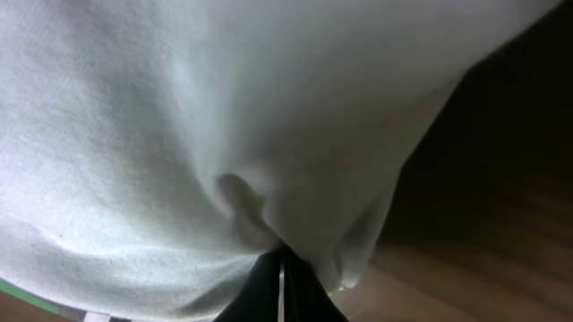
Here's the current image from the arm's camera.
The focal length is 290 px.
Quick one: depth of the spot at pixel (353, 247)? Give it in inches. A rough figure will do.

The depth is 4 inches.

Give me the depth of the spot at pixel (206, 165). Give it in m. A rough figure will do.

Maybe 0.09 meters.

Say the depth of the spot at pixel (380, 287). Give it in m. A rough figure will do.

Somewhere near 0.10 meters.

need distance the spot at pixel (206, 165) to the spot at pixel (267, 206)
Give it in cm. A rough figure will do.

Roughly 2 centimeters in a straight line.

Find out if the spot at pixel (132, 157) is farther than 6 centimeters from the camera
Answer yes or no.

Yes.

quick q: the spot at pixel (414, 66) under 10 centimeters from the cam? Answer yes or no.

Yes.

